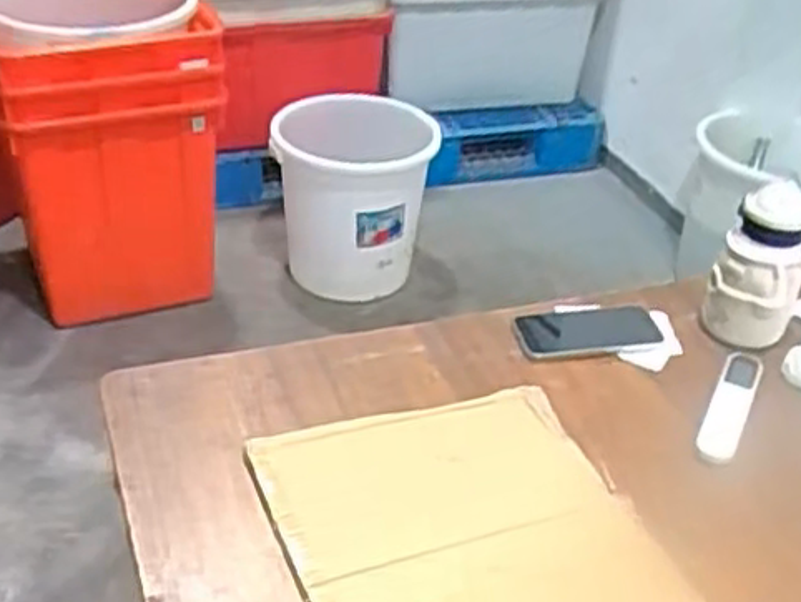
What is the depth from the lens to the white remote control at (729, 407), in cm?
114.9
